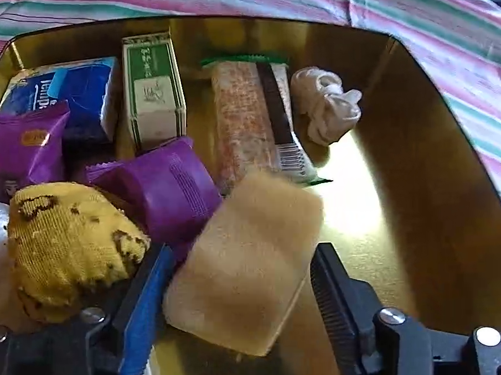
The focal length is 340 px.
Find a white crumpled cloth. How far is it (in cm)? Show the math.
Pixel: (326, 105)
Edges: (313, 67), (343, 136)
Apparent size = sqrt((343 - 313)^2 + (136 - 67)^2) = 75 px
True size: about 4.7 cm
Depth = focal length * true size / apparent size = 340 * 4.7 / 75 = 21.3 cm
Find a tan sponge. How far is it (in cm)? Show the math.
Pixel: (249, 260)
Edges: (200, 233), (301, 292)
Apparent size = sqrt((301 - 200)^2 + (292 - 233)^2) = 117 px
True size: about 3.9 cm
Depth = focal length * true size / apparent size = 340 * 3.9 / 117 = 11.3 cm
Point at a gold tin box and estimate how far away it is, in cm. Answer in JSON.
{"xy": [487, 194], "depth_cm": 15.9}
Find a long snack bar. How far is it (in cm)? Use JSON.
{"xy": [254, 116], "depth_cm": 18.3}
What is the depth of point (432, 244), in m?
0.191
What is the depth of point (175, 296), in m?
0.100
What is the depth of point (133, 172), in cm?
14.3
